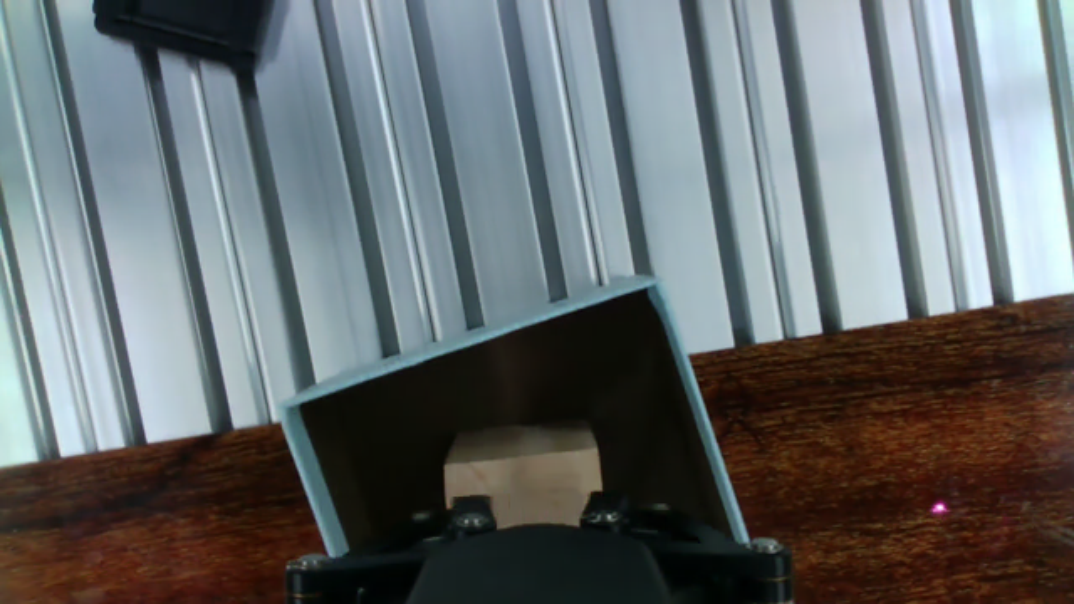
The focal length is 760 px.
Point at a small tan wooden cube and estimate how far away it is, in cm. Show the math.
Location: (524, 463)
Endpoints: (444, 480), (600, 472)
Apparent span = √((600 - 444)² + (480 - 472)²) = 156 px
Physical span ≈ 5.9 cm
Distance from the camera = focal length × physical span / apparent span = 760 × 5.9 / 156 = 28.7 cm
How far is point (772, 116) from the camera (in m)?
0.343
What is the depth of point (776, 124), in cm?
34.3
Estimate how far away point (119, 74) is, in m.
0.337
